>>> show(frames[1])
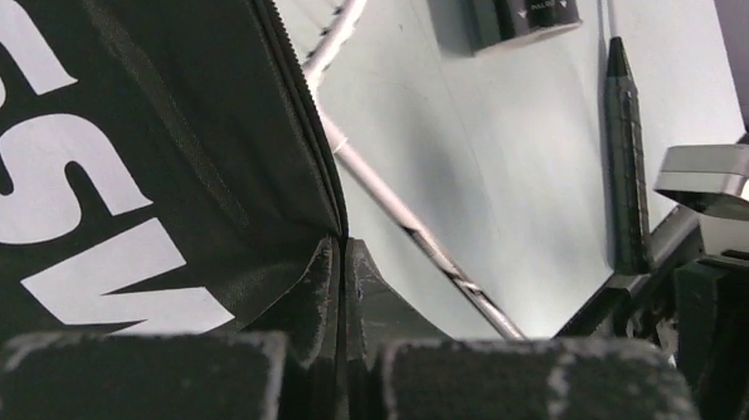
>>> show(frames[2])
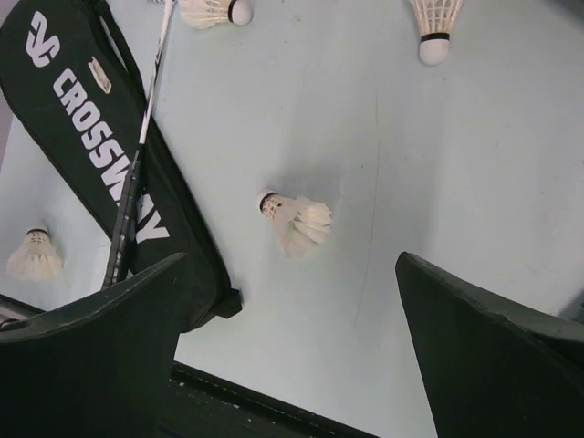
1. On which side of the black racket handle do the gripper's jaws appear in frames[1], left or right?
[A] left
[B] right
A
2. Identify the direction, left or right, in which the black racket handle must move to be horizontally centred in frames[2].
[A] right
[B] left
A
